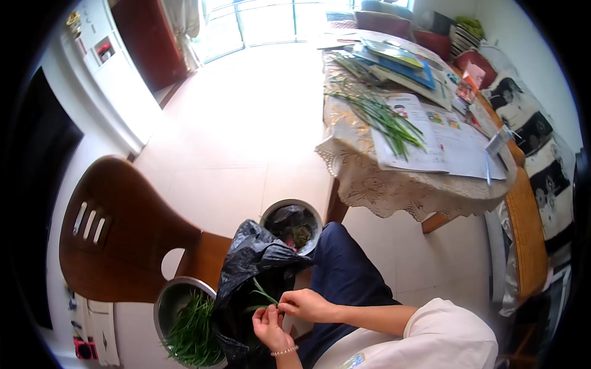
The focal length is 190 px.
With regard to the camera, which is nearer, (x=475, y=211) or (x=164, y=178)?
(x=475, y=211)

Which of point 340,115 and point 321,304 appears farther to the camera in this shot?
point 340,115

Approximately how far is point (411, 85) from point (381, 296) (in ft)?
2.070

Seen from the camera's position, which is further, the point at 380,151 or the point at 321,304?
the point at 380,151

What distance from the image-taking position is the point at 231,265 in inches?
17.36

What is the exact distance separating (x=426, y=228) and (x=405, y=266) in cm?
25.7

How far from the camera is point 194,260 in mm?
605

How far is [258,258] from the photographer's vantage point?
0.428 metres

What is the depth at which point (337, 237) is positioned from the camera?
565mm

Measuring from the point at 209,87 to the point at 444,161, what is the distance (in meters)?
2.395

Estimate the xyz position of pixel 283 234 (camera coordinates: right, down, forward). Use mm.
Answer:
(-83, 209, 1014)

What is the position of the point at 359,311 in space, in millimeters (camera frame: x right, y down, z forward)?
(110, 212, 288)

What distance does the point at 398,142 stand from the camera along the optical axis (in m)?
0.364

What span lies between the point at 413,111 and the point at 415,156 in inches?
6.19

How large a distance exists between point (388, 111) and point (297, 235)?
2.368ft

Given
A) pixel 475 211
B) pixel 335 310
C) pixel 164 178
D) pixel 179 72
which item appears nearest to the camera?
pixel 335 310

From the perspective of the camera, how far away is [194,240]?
24.83 inches

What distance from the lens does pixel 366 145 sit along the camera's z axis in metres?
0.375

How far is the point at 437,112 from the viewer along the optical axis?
41.9cm

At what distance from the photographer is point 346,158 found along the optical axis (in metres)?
0.411

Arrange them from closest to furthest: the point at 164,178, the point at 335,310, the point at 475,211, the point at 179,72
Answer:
1. the point at 335,310
2. the point at 475,211
3. the point at 164,178
4. the point at 179,72

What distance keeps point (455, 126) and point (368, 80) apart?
0.303 meters

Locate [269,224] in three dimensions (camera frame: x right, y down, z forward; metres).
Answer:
(-0.133, 0.131, 0.853)
